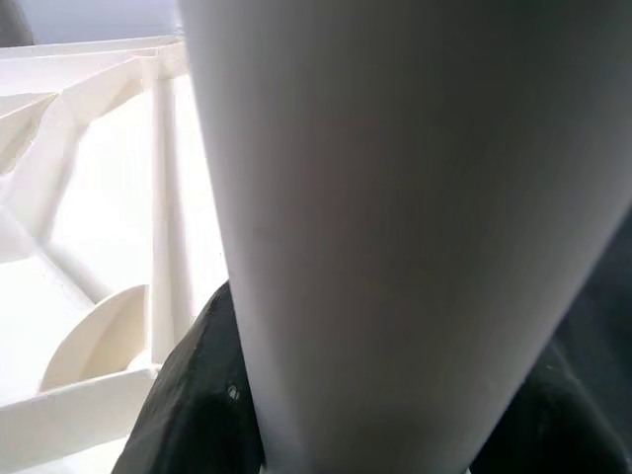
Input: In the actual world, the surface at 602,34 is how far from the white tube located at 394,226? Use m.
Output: 0.028 m
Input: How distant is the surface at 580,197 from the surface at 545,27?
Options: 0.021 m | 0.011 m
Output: 0.021 m
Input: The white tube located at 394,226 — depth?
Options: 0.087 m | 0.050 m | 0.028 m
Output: 0.050 m
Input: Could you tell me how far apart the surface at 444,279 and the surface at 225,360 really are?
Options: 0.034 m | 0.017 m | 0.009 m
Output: 0.034 m
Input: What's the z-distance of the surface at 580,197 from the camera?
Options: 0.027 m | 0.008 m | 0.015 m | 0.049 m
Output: 0.049 m
